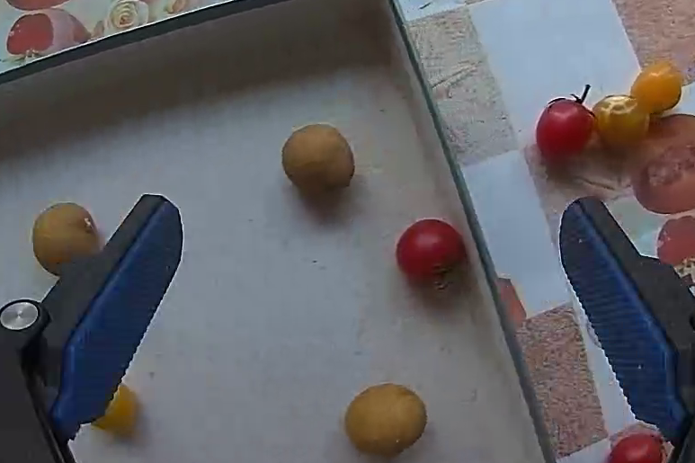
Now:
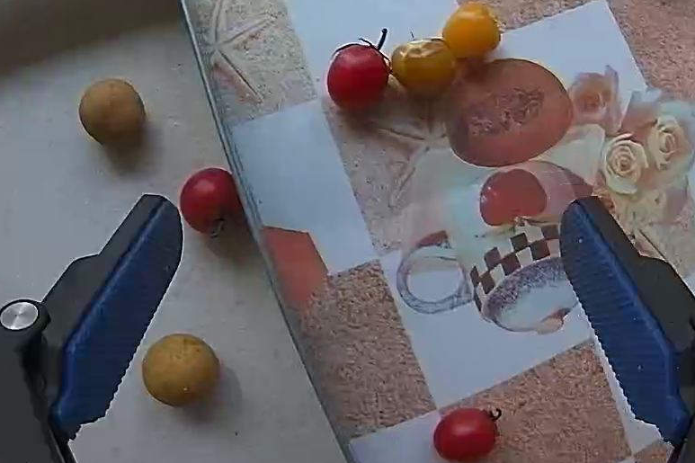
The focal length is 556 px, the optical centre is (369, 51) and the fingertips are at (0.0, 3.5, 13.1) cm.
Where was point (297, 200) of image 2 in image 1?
[500, 247]
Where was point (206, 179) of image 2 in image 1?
[427, 231]
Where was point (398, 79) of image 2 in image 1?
[599, 133]
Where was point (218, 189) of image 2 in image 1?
[442, 242]
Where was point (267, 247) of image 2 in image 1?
[494, 301]
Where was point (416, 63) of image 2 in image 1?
[619, 119]
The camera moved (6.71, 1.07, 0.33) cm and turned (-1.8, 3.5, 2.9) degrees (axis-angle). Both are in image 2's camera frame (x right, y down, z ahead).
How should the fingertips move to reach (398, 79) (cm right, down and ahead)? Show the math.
In image 1: (599, 133)
Lens distortion: too large to triangulate
Estimated depth ≈ 20.2 cm
Right of the camera = (x − centre x) × depth / focal length = (398 − 369) × 20.2 / 556 = 1.1 cm
Down from the camera = (y − centre y) × depth / focal length = (79 − 51) × 20.2 / 556 = 1.0 cm
From the fingertips = (right, down, depth) − fingertips = (1.1, 1.0, 20.2) − (0.0, 3.5, 13.1) = (1.1, -2.5, 7.1) cm
Would the fingertips close on that exact spot? no
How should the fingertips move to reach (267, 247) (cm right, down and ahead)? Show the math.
In image 1: (494, 301)
Lens distortion: too large to triangulate
Estimated depth ≈ 18.2 cm
Right of the camera ≈ -3.6 cm
Down from the camera ≈ 6.8 cm
From the fingertips = (right, down, depth) − fingertips = (-3.6, 6.8, 18.2) − (0.0, 3.5, 13.1) = (-3.6, 3.3, 5.1) cm
Would the fingertips close on that exact spot? no
